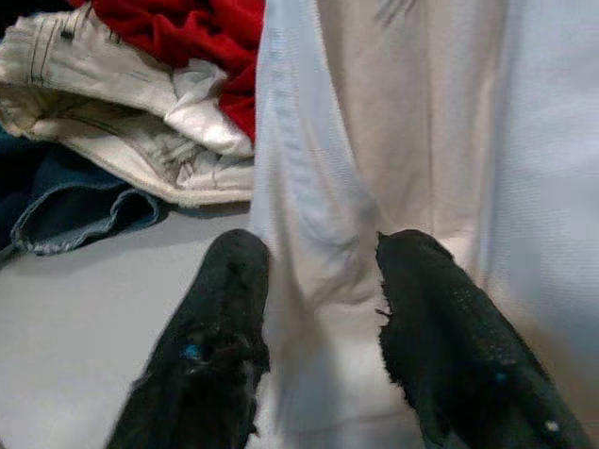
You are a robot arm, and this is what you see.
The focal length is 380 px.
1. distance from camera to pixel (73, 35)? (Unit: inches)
10.8
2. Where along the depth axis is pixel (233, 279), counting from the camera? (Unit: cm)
7.5
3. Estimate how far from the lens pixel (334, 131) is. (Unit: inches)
4.0
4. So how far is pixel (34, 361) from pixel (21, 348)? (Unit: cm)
1.8
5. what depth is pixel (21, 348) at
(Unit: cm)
21.5
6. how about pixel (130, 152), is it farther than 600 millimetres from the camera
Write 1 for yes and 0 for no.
0
